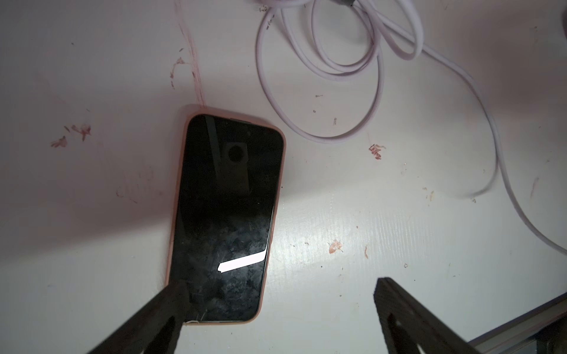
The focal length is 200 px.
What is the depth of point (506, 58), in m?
0.22
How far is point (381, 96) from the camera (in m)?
0.18
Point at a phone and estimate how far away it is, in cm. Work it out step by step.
Pixel: (226, 214)
Edge pixels: (211, 324), (237, 116)
Apparent span = sqrt((237 - 211)^2 + (324 - 116)^2) = 210 px
Actual span ≈ 15.6 cm
Depth = focal length * actual span / apparent span = 200 * 15.6 / 210 = 14.9 cm
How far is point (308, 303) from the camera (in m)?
0.19
